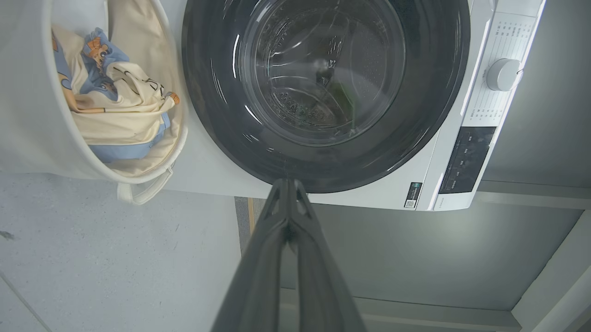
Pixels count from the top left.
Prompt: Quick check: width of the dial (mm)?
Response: About 54 millimeters.

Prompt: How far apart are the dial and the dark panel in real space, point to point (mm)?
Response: About 170 millimeters.

